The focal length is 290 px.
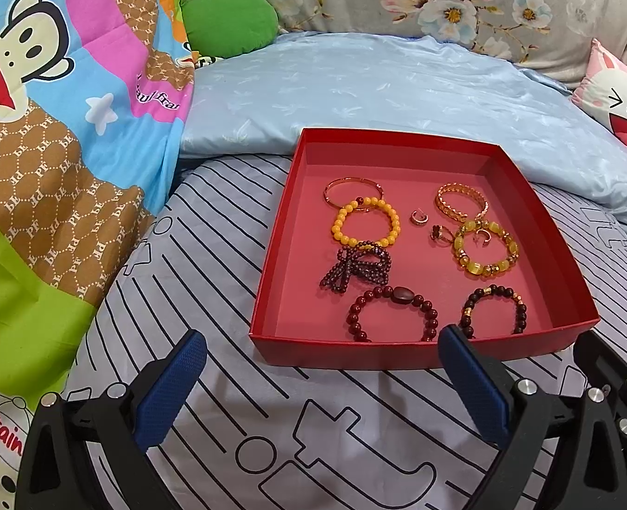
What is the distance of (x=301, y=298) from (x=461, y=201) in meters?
0.203

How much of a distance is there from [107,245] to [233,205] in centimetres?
14.5

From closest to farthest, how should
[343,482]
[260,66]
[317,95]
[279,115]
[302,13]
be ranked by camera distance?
1. [343,482]
2. [279,115]
3. [317,95]
4. [260,66]
5. [302,13]

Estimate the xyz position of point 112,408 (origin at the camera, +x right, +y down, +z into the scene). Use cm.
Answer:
(-5.3, 4.1, 5.3)

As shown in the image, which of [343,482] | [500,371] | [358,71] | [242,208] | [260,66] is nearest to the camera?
[500,371]

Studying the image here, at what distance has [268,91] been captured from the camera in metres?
0.416

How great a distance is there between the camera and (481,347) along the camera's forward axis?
0.138m

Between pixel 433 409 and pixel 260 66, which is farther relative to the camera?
pixel 260 66

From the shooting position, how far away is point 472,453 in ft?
0.419

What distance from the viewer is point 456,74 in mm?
548

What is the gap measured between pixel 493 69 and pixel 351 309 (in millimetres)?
904

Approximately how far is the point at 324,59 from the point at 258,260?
587 millimetres

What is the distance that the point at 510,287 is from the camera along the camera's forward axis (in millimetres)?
196

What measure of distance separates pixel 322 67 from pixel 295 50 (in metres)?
0.242

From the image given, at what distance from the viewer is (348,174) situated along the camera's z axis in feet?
1.022

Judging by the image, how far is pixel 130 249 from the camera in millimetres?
276

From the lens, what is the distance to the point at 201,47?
2.030 ft

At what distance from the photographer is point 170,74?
0.418 metres

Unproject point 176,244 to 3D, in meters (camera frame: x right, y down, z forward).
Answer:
(-0.133, -0.009, 0.255)

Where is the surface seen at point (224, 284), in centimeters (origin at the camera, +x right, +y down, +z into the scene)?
(-7.3, 2.5, 22.6)

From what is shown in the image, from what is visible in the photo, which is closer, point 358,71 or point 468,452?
point 468,452

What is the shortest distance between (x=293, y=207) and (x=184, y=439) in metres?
0.209

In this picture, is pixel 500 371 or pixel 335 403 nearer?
pixel 500 371
